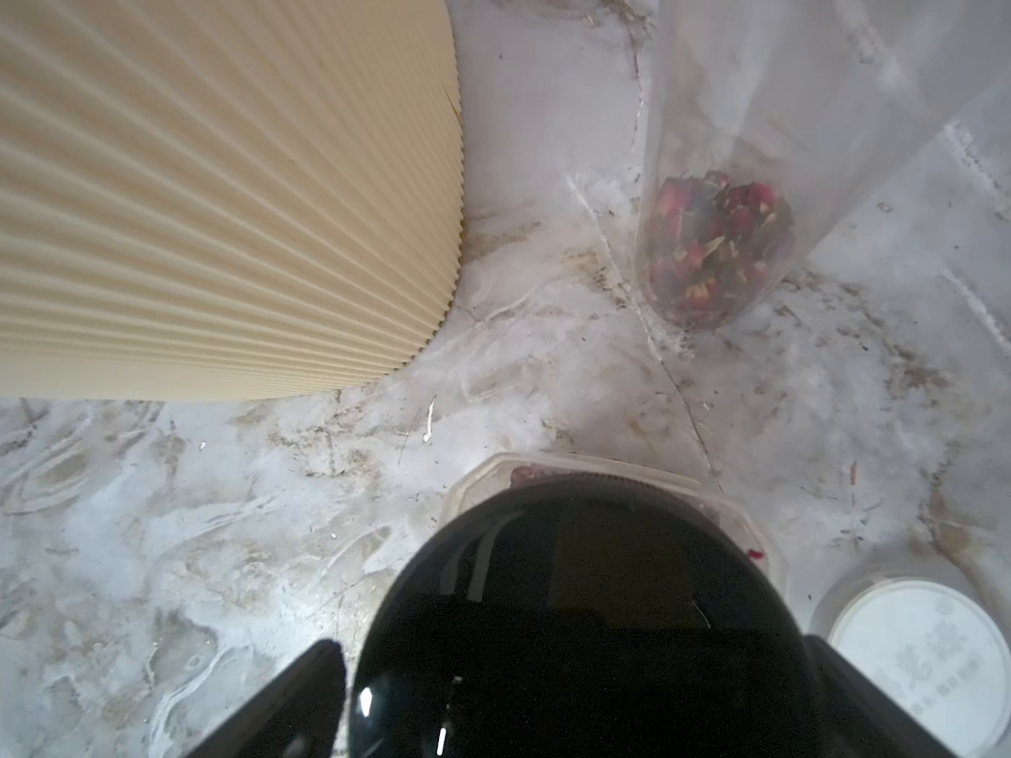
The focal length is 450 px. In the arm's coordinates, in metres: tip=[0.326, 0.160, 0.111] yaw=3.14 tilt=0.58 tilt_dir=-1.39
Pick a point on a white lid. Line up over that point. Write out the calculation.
White lid: at (913, 632)
Spot straight below the gripper: (598, 558)
Offset right in the picture ≈ 0.114 m
Offset up in the picture ≈ -0.018 m
Picture right, in the arm's axes = (cos(yaw), sin(yaw)) = (cos(3.14), sin(3.14)) = (-1.000, 0.002)
Picture up, in the arm's axes = (-sin(yaw), cos(yaw)) = (-0.002, -1.000)
Move = offset right · picture right + offset up · picture up = 0.114 · (-1.000, 0.002) + (-0.018) · (-0.002, -1.000) = (-0.114, 0.018) m
Goal = tip + move = (0.326, 0.160) + (-0.114, 0.018) = (0.212, 0.178) m
Length of the move = √((-0.114)² + 0.018²) = 0.115 m
Lined up to begin with (within 0.02 m)? 0.115 ≥ 0.02, so no
